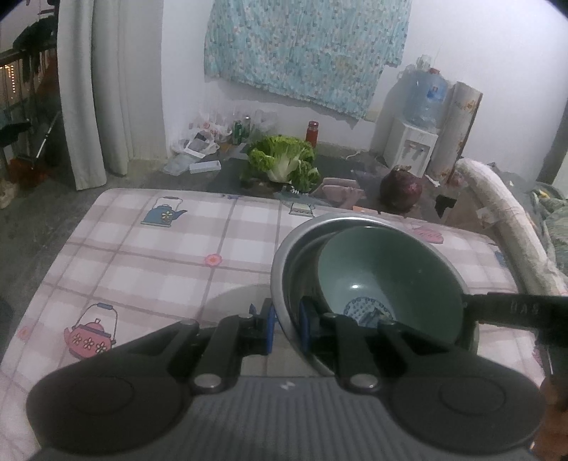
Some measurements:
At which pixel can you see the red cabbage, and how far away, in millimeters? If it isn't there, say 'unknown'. column 401, row 185, 522 mm
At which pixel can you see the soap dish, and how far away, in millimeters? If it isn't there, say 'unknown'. unknown
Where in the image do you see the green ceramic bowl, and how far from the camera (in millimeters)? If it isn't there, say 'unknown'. column 383, row 270, 213 mm
